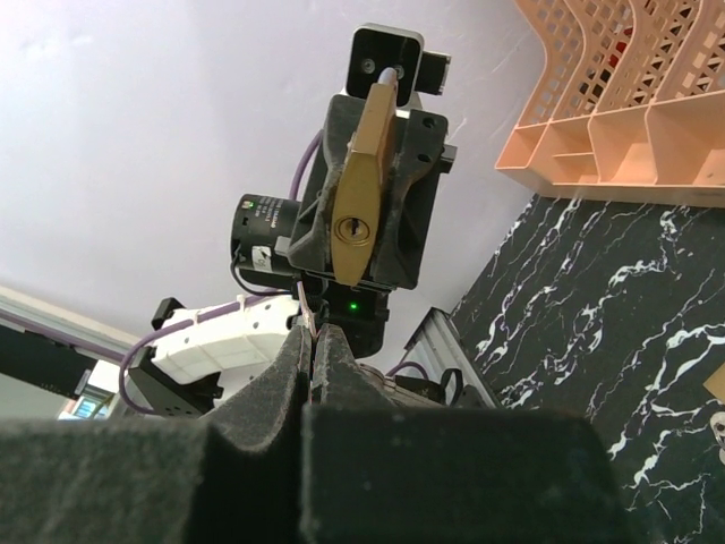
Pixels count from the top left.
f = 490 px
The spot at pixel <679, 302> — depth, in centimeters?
46.2
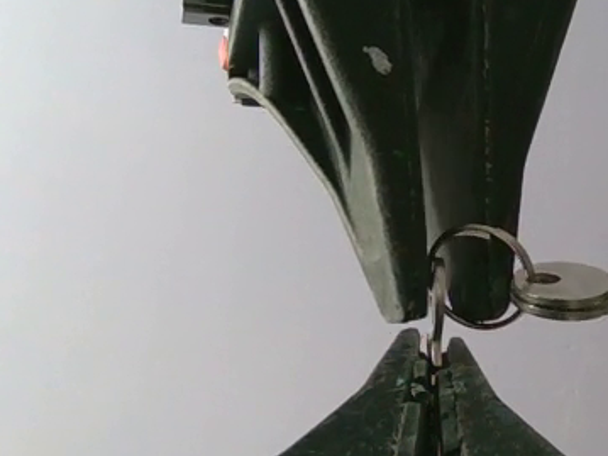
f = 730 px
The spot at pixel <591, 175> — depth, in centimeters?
67.1
